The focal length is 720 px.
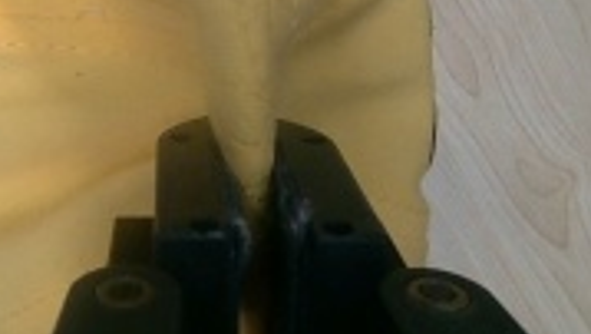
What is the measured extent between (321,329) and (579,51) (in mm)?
234

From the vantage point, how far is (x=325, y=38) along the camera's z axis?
0.15 m

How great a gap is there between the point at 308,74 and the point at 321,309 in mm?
76

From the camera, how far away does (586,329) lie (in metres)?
0.30

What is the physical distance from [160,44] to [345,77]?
0.164 ft

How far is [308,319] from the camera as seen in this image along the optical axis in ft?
0.27

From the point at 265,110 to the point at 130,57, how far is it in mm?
33

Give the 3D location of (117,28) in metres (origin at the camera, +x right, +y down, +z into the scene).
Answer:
(-0.030, -0.023, 0.117)

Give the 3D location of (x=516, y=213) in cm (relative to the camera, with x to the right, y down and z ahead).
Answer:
(7.8, 1.7, 27.9)

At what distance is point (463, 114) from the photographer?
26.7 cm

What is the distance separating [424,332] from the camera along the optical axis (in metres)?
0.07

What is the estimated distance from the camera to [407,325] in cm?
7.1

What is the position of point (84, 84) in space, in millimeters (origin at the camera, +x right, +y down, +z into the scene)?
(-37, -15, 122)

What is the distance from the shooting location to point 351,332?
0.08 metres

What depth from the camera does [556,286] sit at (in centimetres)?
28.9

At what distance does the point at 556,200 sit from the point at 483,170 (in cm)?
3.4

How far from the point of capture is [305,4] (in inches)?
4.86
